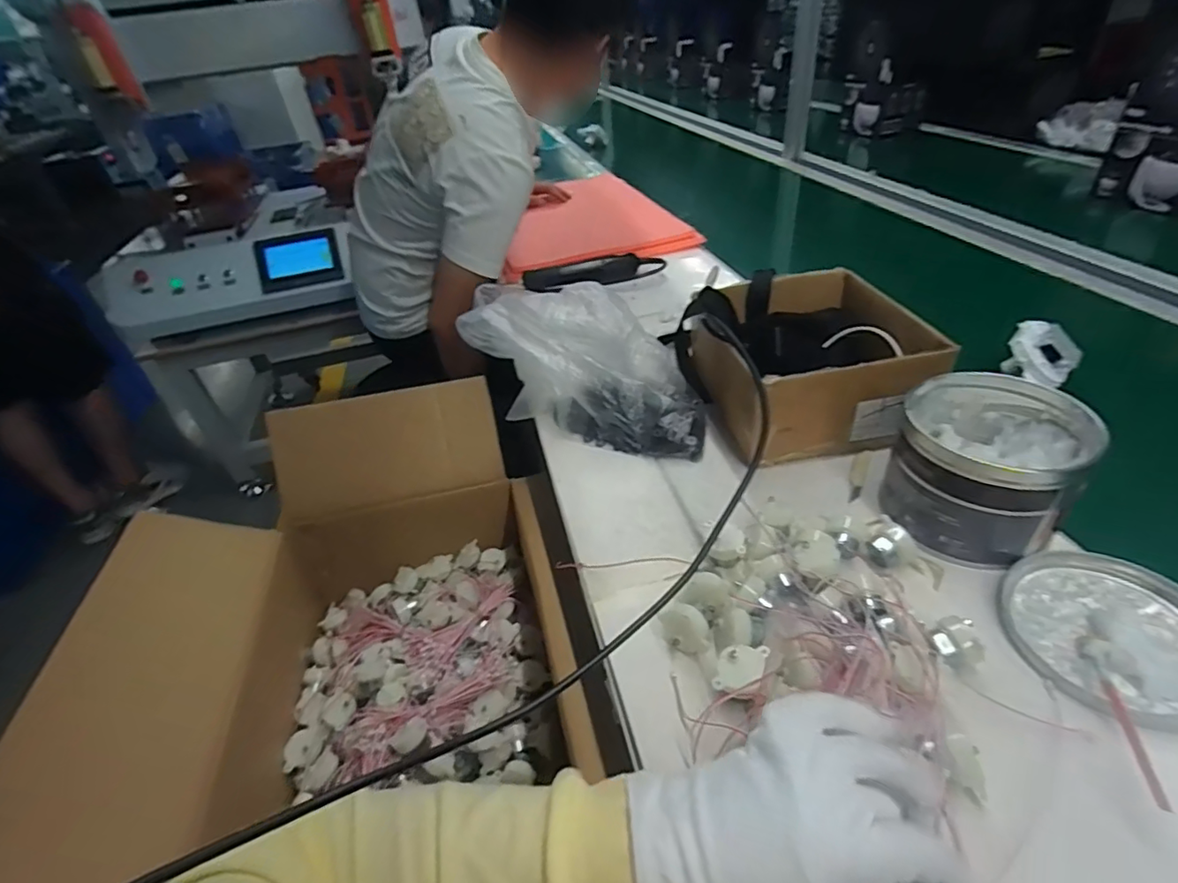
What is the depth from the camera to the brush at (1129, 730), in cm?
33.8
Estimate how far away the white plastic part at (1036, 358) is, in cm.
60.1
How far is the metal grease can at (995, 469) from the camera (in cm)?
44.6
